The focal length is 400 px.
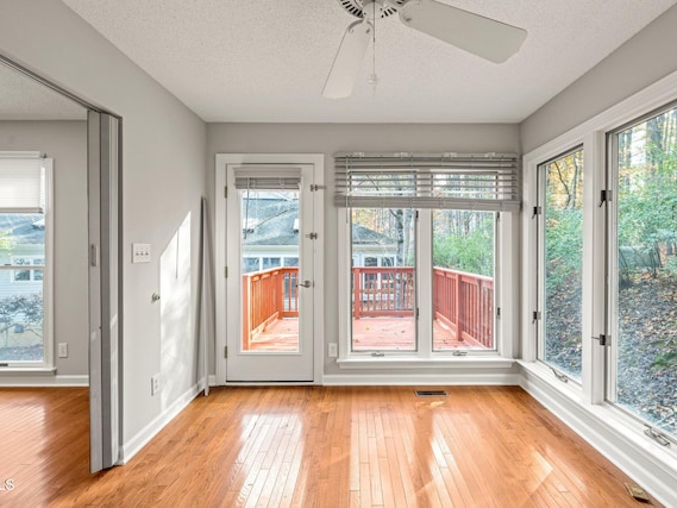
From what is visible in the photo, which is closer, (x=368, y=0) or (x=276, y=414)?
(x=368, y=0)

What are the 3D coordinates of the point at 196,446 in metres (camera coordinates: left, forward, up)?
(0.89, 2.55, -1.22)

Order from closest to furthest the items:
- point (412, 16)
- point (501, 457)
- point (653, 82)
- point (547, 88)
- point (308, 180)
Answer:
point (412, 16), point (653, 82), point (501, 457), point (547, 88), point (308, 180)

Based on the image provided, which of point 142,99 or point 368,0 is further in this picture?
point 142,99

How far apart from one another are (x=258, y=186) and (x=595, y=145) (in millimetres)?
2665

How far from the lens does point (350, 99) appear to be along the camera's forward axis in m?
3.06

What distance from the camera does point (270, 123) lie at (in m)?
3.67

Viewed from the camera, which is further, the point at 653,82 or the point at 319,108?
the point at 319,108

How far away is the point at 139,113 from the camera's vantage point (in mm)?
2589

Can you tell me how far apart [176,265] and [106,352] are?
3.04ft

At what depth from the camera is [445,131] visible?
3625 millimetres

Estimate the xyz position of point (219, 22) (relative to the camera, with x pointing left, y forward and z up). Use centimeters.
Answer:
(60, 204, 118)

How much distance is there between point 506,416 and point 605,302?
1.10m

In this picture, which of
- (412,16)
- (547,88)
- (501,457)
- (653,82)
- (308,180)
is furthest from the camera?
(308,180)

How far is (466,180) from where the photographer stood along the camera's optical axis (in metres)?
3.59

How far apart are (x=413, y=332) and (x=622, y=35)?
8.70 ft

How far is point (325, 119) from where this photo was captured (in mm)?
3563

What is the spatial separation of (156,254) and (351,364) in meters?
1.93

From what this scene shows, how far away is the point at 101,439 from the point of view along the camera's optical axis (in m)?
2.30

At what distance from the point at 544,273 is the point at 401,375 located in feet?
5.10

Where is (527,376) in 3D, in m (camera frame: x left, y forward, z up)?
(-1.68, 3.43, -1.09)

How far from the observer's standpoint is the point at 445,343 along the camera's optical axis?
3693 mm

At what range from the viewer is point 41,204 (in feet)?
10.6
